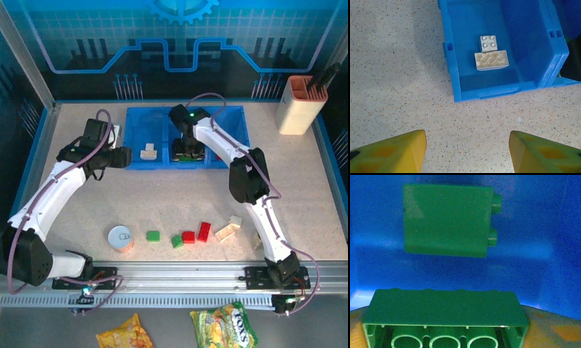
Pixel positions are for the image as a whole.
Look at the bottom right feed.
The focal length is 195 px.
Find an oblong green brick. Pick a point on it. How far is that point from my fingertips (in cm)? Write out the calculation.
Where the fingertips would meet: at (444, 315), depth ≈ 9.3 cm
Oblong green brick: at (445, 310), depth ≈ 7.7 cm
Forward = object depth - fingertip depth = 7.7 - 9.3 = -1.6 cm
Right of the fingertips ≈ 0.0 cm
Down from the fingertips ≈ -0.8 cm
Total distance = √(forward² + right² + down²) = √((-1.6)² + 0.0² + (-0.8)²) = 1.8 cm
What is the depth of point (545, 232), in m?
0.115
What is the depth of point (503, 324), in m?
0.073
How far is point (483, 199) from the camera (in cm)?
8.2
